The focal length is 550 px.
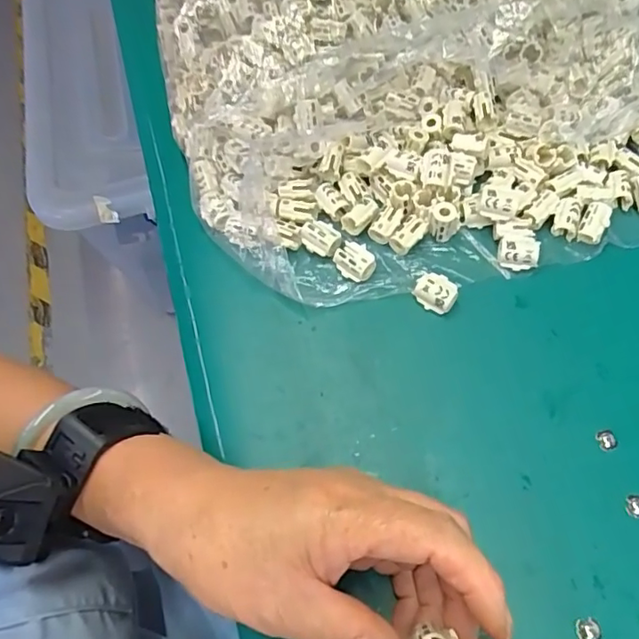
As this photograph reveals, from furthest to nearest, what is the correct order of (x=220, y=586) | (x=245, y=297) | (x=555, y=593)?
(x=245, y=297) → (x=555, y=593) → (x=220, y=586)

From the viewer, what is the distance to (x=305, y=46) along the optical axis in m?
0.346

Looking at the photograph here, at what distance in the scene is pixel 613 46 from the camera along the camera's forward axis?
34.8 centimetres

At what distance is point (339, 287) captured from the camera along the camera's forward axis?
0.322 metres

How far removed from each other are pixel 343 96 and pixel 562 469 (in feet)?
0.831

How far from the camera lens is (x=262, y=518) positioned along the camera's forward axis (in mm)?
206

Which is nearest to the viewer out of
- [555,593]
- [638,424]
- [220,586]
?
[220,586]

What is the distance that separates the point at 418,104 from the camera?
0.357 meters

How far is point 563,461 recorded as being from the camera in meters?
0.265

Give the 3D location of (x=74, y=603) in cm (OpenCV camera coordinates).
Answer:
(-10.3, 12.1, 24.6)

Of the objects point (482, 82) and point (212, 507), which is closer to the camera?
point (212, 507)

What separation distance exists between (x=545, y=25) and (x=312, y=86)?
0.159 m

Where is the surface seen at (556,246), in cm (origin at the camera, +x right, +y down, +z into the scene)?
(14.2, -4.4, 32.1)

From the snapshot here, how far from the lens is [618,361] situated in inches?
11.23

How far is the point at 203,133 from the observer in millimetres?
356

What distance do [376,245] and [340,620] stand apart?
204 mm

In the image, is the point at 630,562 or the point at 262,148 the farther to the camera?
the point at 262,148

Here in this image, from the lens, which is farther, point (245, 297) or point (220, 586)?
point (245, 297)

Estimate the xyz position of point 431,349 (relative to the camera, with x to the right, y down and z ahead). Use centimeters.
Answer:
(6.2, 1.7, 30.2)

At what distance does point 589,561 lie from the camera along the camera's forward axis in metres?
0.243

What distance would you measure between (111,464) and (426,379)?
15.7 cm

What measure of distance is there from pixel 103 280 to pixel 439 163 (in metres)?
1.176

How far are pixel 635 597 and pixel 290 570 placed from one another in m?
0.158
